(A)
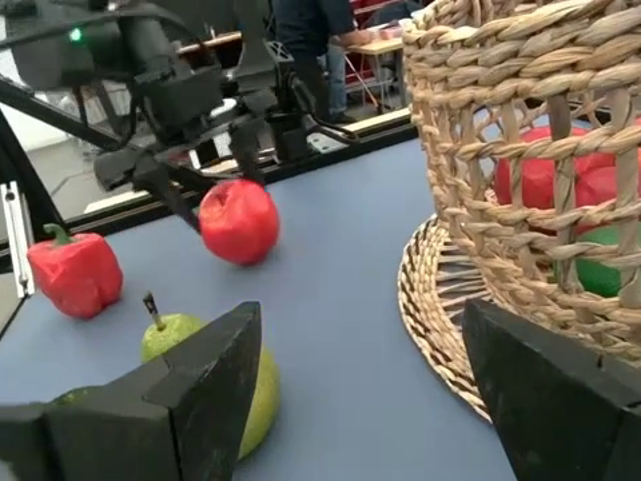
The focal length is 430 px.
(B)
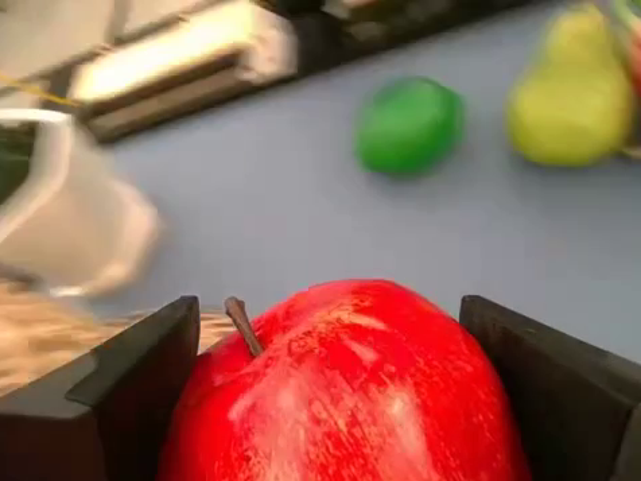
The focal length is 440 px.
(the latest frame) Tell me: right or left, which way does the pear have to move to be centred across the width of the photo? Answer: left
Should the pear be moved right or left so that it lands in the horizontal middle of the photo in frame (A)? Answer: right
